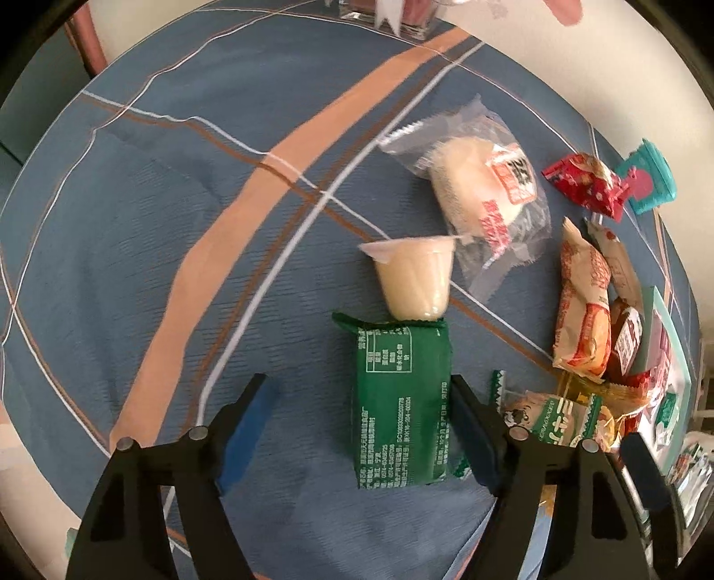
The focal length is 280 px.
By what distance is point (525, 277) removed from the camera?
14.2cm

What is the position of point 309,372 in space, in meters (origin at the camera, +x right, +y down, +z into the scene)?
(-0.020, 0.029, 0.117)

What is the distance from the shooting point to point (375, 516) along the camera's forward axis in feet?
0.358

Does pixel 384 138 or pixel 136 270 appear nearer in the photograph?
pixel 136 270

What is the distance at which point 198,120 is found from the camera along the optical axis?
128mm

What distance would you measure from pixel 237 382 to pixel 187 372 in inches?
1.01

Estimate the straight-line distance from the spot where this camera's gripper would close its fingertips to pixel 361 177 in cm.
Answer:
10.4

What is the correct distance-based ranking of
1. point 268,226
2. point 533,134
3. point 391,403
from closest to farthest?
point 391,403 < point 268,226 < point 533,134

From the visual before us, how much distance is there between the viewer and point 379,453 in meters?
0.095

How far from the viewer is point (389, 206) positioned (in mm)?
135

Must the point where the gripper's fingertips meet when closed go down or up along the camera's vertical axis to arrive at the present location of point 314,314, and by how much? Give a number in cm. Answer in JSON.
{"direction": "up", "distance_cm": 3.1}

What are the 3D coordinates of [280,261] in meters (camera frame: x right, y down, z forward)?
(-0.034, -0.021, 0.122)

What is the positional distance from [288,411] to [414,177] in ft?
0.451

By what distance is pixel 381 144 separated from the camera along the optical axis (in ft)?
0.465

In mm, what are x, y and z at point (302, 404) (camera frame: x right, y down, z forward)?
(-23, 43, 114)

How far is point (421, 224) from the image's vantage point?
136mm

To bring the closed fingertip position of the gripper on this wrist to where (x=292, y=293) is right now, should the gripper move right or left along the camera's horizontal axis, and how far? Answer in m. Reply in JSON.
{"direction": "left", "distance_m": 0.028}

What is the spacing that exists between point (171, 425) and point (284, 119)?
0.181 meters

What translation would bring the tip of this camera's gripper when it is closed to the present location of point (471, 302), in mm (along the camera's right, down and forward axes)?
(60, -37, 2)

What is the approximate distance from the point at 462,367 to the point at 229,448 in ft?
0.362

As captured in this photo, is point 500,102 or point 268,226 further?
point 500,102

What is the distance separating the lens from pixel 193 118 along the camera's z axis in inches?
5.04

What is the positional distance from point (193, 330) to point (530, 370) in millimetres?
181

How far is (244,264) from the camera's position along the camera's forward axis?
0.119 meters

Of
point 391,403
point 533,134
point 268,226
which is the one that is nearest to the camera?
point 391,403

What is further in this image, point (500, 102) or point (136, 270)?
point (500, 102)

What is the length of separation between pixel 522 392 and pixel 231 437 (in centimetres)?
14.6
